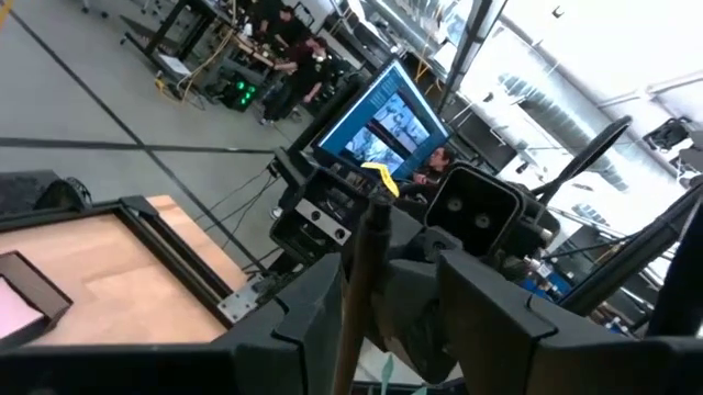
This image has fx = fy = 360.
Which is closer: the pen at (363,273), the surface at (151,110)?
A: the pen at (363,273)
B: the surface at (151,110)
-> A
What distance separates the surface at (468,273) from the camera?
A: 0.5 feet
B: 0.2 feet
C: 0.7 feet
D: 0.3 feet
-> D
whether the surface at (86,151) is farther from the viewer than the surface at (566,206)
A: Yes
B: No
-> B
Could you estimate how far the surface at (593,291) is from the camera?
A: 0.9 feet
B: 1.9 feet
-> B
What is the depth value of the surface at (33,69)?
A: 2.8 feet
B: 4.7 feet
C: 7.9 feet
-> C
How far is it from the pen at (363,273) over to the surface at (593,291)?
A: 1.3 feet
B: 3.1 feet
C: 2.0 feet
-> C
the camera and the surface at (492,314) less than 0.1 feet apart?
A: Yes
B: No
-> B
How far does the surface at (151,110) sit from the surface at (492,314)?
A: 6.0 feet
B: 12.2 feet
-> B
